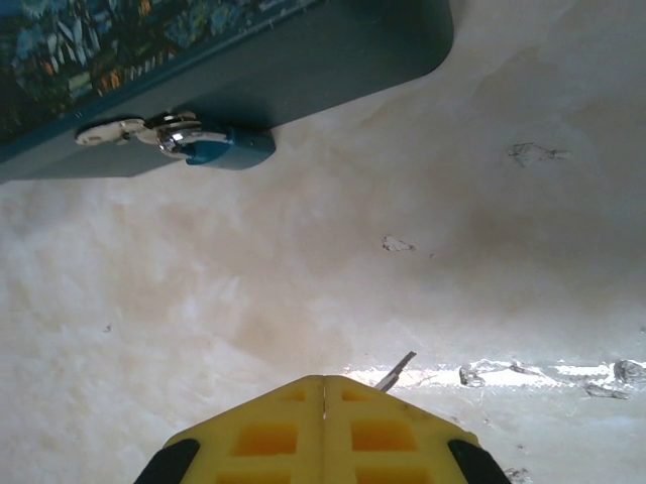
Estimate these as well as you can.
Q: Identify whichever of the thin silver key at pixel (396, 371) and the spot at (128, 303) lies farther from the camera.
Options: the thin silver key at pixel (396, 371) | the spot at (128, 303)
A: the spot at (128, 303)
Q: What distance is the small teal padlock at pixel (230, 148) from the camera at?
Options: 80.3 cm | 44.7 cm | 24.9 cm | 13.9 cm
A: 13.9 cm
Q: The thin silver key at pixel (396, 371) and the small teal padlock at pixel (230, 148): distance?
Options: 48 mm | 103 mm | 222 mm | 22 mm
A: 103 mm
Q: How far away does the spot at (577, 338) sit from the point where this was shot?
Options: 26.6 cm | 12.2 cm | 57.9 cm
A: 12.2 cm
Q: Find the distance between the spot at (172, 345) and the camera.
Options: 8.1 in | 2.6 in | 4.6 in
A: 8.1 in
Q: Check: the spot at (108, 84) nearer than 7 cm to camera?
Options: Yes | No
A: No
